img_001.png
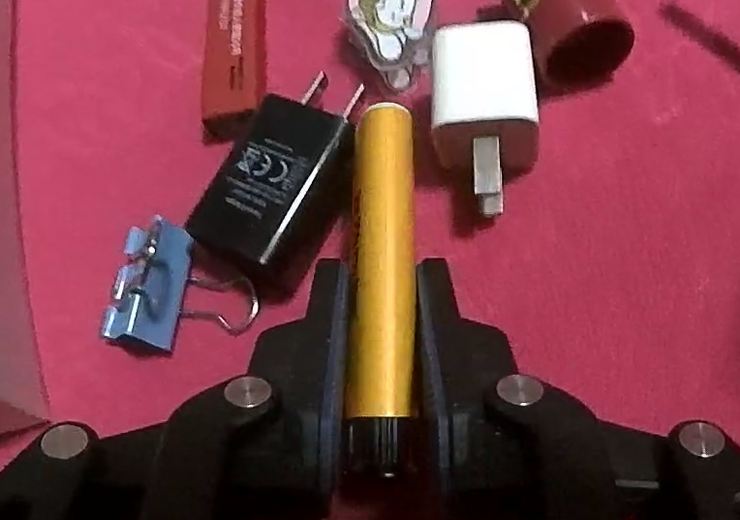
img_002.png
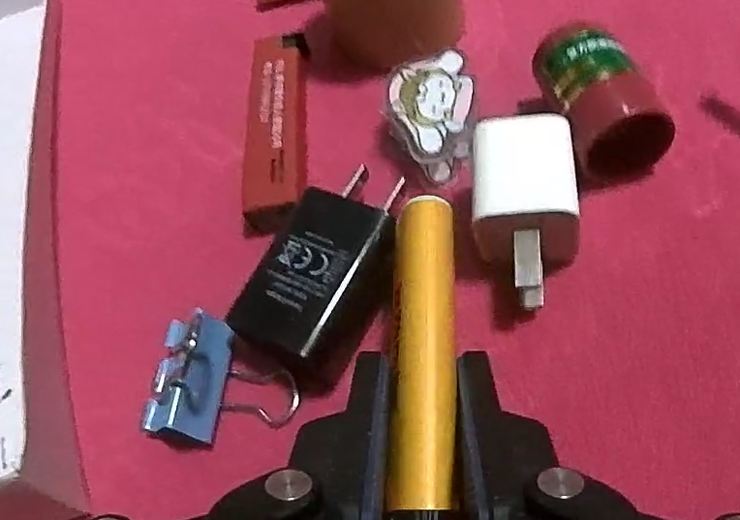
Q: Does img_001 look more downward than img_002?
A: yes
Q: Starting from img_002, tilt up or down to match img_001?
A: down
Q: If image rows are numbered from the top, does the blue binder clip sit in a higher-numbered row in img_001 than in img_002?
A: no
